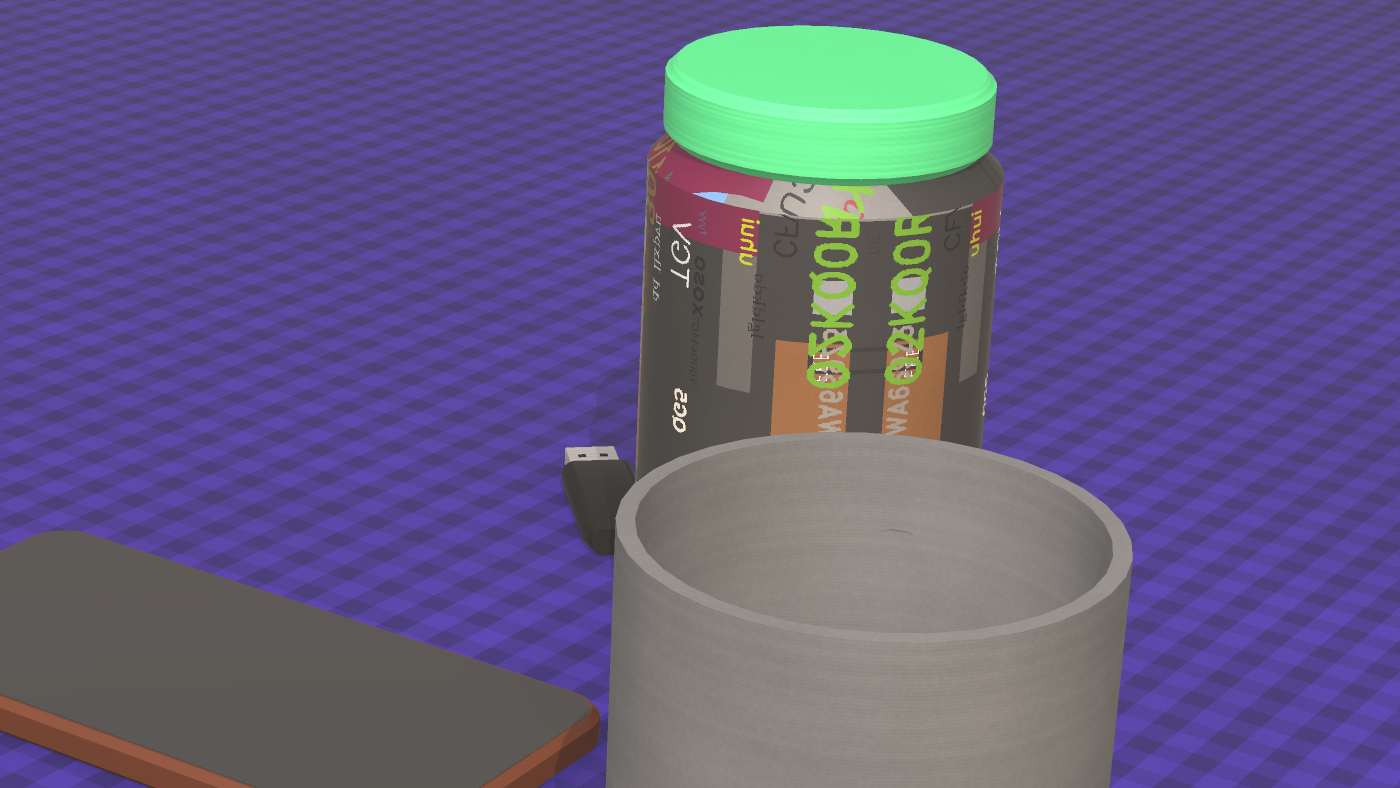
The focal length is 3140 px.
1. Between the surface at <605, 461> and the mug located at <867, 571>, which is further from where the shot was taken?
the surface at <605, 461>
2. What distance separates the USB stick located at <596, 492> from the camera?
about 73.0 cm
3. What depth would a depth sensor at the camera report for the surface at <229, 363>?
about 81.9 cm
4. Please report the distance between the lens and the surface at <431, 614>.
about 68.3 cm
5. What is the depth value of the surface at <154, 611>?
about 66.0 cm
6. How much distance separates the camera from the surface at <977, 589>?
about 52.4 cm
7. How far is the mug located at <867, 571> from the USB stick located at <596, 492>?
about 20.8 cm
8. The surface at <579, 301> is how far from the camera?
about 87.5 cm
